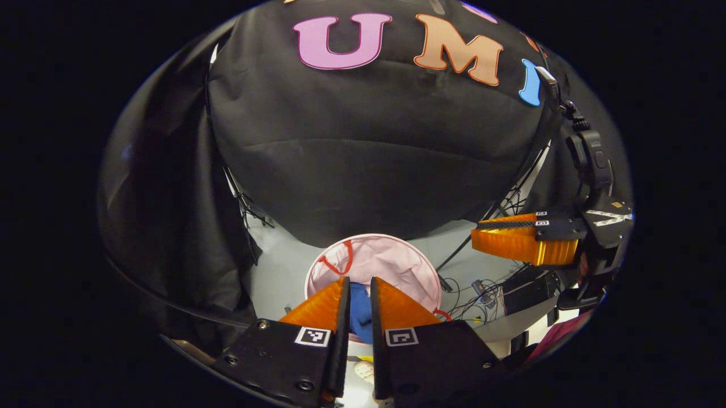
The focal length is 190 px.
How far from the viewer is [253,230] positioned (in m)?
0.685

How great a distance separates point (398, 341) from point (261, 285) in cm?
68.5

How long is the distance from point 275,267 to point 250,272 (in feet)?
0.367

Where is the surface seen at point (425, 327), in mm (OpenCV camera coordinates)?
(30, 66, 66)

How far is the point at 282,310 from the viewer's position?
493 mm

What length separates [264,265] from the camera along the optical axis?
607 mm

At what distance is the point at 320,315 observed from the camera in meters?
0.088

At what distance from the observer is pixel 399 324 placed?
0.078 m

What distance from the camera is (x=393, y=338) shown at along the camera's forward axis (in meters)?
0.059

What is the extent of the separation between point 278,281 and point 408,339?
0.666 meters

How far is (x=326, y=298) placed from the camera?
110mm

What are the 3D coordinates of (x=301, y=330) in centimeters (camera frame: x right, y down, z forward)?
(-2.9, 6.6, 6.3)

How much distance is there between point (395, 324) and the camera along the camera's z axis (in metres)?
0.077

